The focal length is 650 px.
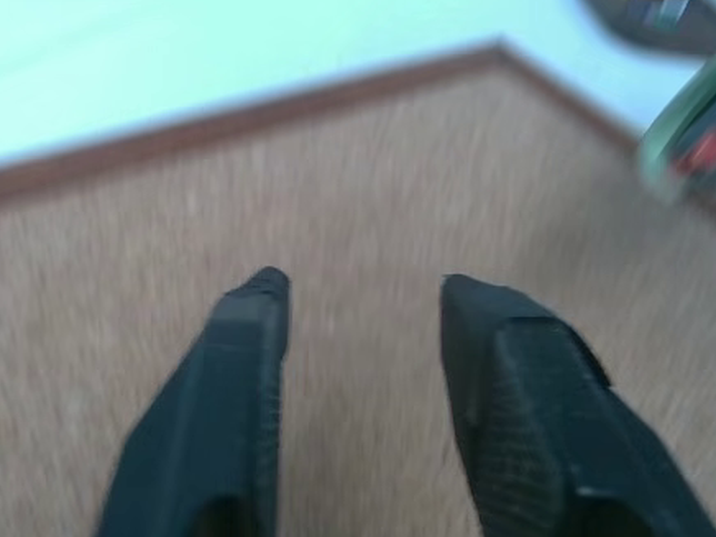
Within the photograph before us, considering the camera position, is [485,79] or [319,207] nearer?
[319,207]

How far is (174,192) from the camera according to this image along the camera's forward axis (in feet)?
0.648

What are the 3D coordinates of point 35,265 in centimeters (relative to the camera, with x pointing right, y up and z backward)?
(-8.6, 0.1, -16.6)

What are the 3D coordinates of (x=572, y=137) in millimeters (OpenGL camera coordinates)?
(88, 54, -270)

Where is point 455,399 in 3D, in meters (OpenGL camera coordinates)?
(0.013, -0.017, -0.086)

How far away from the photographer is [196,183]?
0.203m

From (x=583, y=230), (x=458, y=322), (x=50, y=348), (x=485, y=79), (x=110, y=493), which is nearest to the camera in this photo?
(x=110, y=493)

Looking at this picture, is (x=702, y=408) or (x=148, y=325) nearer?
(x=148, y=325)

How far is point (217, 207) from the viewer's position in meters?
0.197

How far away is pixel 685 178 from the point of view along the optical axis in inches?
5.66

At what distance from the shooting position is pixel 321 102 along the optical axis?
247 mm

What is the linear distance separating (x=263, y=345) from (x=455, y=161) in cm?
18.2

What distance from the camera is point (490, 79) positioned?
0.289 m

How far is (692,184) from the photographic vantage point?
5.69 inches

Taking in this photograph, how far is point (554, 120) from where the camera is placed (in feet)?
0.908

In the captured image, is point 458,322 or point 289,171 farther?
point 289,171

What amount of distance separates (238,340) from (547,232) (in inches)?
6.68

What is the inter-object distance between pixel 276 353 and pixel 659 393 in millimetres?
145

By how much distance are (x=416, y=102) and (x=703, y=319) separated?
0.130 meters

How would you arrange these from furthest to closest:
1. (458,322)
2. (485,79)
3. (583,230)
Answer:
(485,79)
(583,230)
(458,322)

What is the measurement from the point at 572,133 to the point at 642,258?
2.84 inches

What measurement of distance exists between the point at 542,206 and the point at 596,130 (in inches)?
2.67

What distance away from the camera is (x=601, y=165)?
0.260 meters
